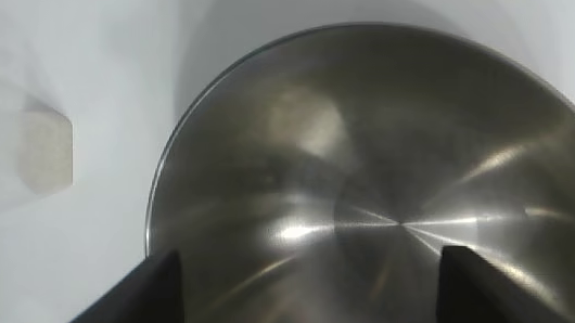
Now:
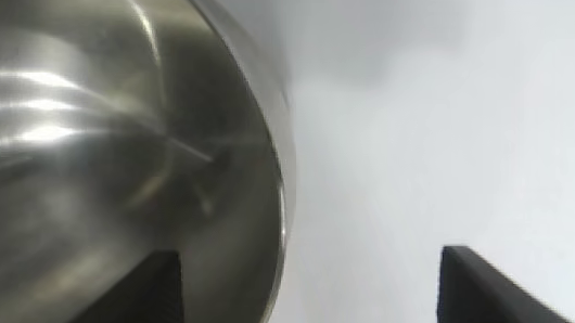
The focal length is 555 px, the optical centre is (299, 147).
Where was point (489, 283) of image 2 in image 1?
on the gripper
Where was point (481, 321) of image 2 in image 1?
on the gripper
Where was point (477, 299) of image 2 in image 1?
on the gripper
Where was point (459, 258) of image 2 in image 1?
on the gripper
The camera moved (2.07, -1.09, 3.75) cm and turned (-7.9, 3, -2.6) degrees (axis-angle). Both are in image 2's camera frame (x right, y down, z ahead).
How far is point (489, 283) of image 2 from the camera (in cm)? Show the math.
Same point in image 1: it moves with the camera, so can't triangulate
Depth by eye ≈ 9.9 cm
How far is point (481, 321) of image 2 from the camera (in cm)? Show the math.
Same point in image 1: it moves with the camera, so can't triangulate
Depth by eye ≈ 9.7 cm
